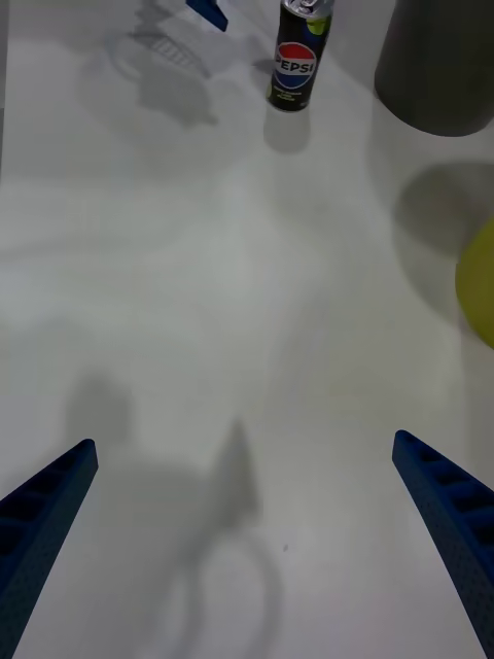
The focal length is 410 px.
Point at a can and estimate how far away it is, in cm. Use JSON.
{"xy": [293, 56], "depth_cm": 40.7}
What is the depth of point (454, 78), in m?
0.417
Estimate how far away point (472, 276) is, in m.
0.372
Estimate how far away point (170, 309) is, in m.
0.348
